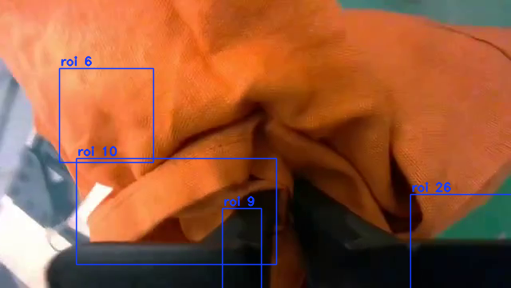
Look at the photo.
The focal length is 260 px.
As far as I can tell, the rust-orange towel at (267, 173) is eight centimetres from the camera.
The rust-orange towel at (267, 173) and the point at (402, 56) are six centimetres apart.
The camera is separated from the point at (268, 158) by nine centimetres.
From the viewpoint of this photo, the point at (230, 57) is eight centimetres away.
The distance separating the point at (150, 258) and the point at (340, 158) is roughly seven centimetres.
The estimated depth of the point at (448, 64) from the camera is nine centimetres.
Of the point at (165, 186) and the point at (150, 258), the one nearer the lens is the point at (150, 258).
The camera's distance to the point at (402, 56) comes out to nine centimetres.
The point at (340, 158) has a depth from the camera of nine centimetres.
